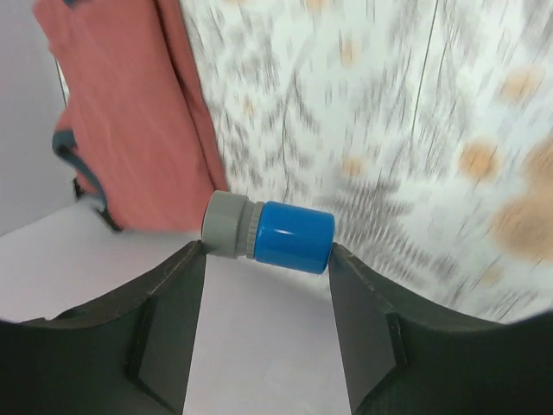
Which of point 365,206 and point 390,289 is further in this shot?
point 365,206

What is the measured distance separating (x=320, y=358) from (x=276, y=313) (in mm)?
64

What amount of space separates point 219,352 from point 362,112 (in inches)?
9.76

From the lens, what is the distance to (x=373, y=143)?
0.802ft

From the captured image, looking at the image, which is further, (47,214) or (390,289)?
(47,214)

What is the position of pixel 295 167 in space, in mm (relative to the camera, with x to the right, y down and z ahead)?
(21, -36, 285)

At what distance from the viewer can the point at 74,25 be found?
31.9 cm

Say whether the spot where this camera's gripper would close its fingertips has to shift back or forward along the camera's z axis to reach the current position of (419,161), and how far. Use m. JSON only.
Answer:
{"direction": "forward", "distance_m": 0.084}

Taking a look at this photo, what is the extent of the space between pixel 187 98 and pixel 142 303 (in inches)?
9.94

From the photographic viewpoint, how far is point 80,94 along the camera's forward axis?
35.7 cm

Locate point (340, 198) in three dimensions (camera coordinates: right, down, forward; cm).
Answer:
(5.7, -1.0, 27.4)

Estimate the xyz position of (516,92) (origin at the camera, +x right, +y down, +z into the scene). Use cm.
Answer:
(14.2, -6.8, 19.3)

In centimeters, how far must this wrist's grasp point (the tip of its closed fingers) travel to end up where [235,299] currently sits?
23.8

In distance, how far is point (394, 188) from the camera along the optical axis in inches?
9.80

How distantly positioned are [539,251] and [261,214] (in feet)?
0.639

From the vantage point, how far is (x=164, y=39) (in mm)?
280

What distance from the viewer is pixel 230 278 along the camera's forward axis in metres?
0.389

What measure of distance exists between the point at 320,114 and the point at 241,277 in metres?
0.212

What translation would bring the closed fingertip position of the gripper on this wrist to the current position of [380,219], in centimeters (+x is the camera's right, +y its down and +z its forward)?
(8.8, -1.1, 11.4)

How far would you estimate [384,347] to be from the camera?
0.077m

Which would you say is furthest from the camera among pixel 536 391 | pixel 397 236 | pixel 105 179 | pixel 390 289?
pixel 105 179

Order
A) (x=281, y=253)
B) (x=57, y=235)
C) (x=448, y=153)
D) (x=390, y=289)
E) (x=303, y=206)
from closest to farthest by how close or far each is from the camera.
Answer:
(x=390, y=289) → (x=281, y=253) → (x=448, y=153) → (x=303, y=206) → (x=57, y=235)

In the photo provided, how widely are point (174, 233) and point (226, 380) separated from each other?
0.647ft

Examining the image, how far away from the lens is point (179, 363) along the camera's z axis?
4.20 inches

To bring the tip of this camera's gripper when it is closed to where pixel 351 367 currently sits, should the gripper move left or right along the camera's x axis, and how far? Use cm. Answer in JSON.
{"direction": "right", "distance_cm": 2.7}

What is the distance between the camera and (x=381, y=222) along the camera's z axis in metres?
0.264

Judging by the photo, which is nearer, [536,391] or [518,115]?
[536,391]
